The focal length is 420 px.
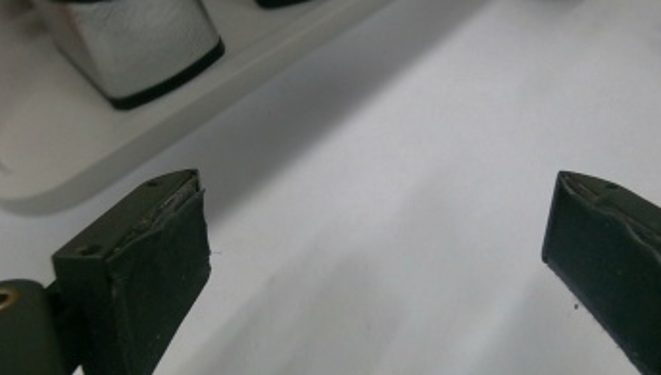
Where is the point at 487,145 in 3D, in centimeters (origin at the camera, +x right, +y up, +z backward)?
(6.4, 1.7, -16.8)

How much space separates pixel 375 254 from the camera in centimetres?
14.3

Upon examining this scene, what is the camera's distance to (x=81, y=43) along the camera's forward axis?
0.144 m

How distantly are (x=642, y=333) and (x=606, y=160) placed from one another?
4.84 inches

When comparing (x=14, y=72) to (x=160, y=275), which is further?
(x=14, y=72)

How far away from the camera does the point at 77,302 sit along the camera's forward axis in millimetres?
65

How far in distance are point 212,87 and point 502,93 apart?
0.124 m

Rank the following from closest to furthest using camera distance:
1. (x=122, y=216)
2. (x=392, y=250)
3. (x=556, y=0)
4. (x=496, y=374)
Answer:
(x=122, y=216)
(x=496, y=374)
(x=392, y=250)
(x=556, y=0)

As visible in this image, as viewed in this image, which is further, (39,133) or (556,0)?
(556,0)

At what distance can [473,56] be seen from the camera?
194 millimetres

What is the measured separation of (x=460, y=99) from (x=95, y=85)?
0.147 m

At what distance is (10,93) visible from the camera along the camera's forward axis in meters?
0.165

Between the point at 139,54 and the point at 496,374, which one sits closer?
the point at 496,374

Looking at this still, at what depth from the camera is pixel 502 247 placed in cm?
14.6

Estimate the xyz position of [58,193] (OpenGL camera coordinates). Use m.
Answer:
(-0.092, -0.002, -0.144)

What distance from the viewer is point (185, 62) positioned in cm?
16.3

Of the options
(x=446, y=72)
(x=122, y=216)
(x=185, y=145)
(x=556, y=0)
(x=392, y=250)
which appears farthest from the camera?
(x=556, y=0)

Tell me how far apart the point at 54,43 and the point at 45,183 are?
0.239ft

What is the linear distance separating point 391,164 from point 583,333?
8.8cm

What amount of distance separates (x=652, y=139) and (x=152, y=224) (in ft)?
0.649

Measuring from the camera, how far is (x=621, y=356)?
12.7 centimetres

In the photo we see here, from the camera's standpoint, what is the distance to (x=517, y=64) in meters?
0.193

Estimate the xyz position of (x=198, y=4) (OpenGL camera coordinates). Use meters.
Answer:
(-0.049, 0.069, -0.160)
